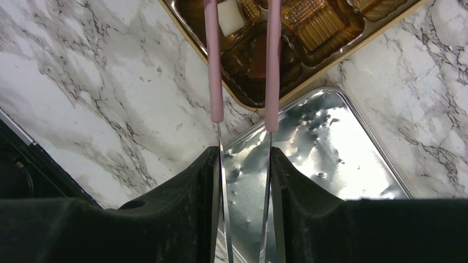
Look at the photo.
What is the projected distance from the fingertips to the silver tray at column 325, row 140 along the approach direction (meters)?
0.051
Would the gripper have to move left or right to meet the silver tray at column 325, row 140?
right
